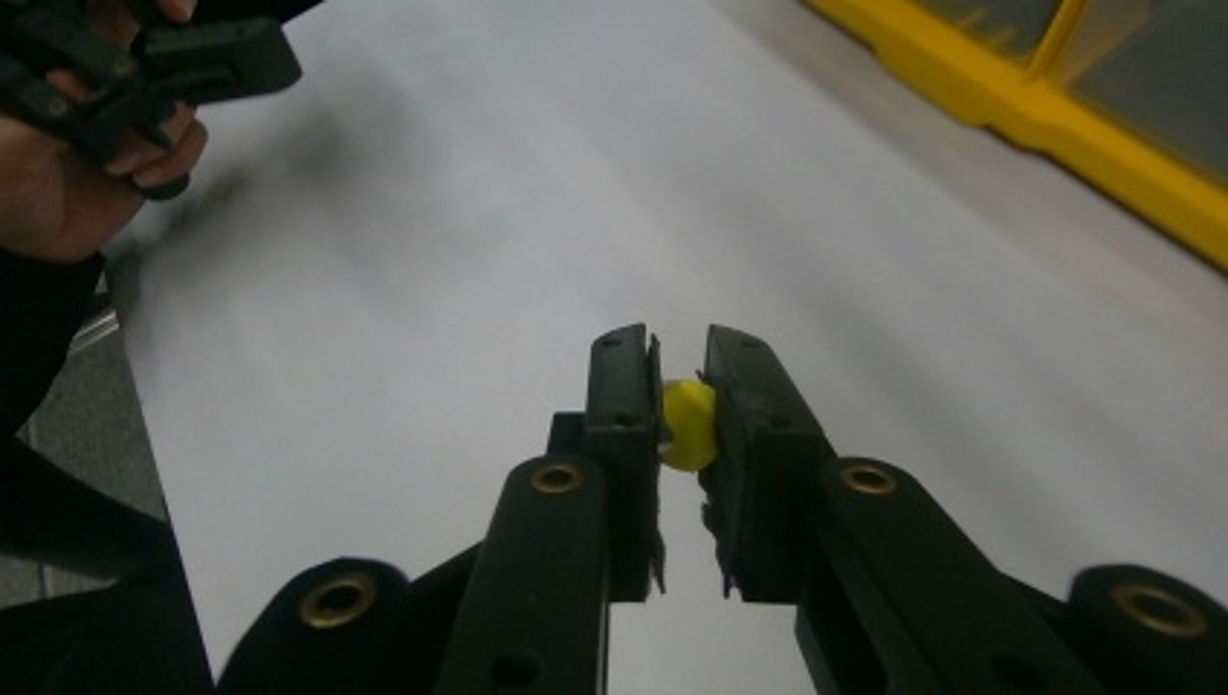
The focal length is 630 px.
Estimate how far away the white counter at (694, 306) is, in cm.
26.9
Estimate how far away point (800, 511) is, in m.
0.077
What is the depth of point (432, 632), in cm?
6.2
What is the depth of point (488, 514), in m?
0.239
